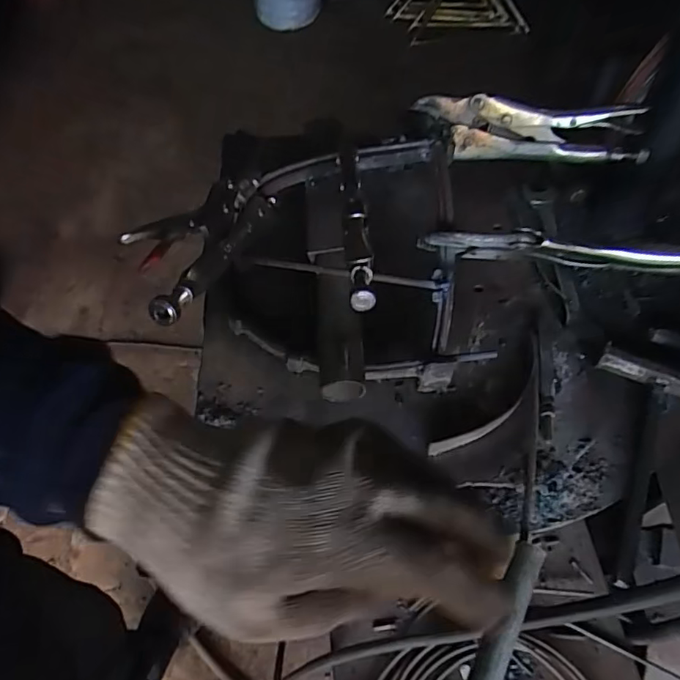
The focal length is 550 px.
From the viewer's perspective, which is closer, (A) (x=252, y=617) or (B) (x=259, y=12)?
(A) (x=252, y=617)

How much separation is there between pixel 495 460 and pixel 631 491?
106mm

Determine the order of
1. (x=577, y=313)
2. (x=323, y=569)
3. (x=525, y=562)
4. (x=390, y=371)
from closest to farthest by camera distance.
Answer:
(x=323, y=569), (x=525, y=562), (x=390, y=371), (x=577, y=313)

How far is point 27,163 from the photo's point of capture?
5.472ft

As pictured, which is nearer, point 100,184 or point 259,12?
point 100,184

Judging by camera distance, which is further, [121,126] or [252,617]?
[121,126]

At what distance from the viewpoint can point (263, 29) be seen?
250.1cm

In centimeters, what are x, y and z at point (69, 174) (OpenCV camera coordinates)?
(-85.6, -52.5, 173.9)

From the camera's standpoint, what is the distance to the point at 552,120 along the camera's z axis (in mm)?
411

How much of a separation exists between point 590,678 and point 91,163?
1843 mm

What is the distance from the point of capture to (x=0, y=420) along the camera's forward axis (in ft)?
0.736

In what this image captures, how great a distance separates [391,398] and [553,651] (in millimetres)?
390

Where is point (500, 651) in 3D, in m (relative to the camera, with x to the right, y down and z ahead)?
(0.090, 0.175, 0.309)

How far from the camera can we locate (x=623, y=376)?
445 mm

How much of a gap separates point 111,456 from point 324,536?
3.63 inches

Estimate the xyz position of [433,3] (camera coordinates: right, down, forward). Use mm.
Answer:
(419, -1510, 2467)

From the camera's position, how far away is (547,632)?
0.602 meters

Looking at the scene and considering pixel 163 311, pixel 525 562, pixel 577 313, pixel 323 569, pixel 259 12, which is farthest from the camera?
pixel 259 12

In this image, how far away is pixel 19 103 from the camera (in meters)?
1.639

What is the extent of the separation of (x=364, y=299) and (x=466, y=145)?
0.225 meters

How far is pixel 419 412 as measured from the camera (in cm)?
40.7

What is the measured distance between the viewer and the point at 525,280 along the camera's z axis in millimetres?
487

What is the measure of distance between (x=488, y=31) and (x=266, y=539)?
274.5 centimetres
